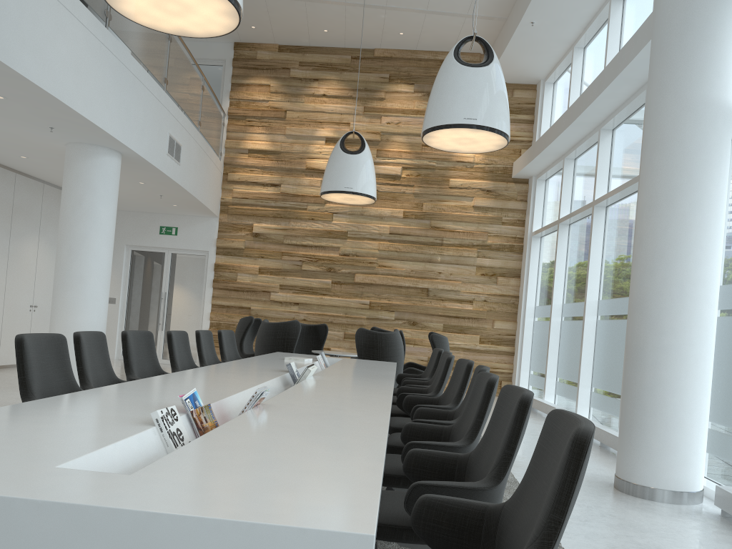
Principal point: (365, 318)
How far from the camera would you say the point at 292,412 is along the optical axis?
2.96 meters

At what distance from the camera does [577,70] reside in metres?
10.5

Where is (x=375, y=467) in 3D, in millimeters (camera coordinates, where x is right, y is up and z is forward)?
(30, -463, 1966)

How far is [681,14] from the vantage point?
5036 mm

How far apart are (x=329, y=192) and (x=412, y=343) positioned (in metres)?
4.11

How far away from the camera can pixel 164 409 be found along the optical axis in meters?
2.40

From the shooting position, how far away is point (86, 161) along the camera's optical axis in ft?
25.5

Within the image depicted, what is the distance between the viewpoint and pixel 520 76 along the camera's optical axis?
12091mm

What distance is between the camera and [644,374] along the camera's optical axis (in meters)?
5.06

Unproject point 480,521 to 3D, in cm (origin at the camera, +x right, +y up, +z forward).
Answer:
(37, -65, 204)

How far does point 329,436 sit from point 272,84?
11802 millimetres

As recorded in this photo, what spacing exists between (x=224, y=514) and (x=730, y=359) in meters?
5.26

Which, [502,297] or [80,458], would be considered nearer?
[80,458]

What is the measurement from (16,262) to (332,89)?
6.69 meters

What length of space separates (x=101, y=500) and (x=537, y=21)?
10.5 meters

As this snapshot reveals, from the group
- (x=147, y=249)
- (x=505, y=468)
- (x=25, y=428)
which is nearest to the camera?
(x=25, y=428)

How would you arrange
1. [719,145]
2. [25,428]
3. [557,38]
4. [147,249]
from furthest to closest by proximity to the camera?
[147,249], [557,38], [719,145], [25,428]

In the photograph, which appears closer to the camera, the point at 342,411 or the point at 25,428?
the point at 25,428

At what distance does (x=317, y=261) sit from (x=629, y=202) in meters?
6.35

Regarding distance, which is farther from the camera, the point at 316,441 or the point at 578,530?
the point at 578,530

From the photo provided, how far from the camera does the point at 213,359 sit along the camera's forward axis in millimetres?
6772

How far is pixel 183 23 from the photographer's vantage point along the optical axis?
426 cm

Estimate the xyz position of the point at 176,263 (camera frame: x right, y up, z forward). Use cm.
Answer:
(-394, 114, 1316)
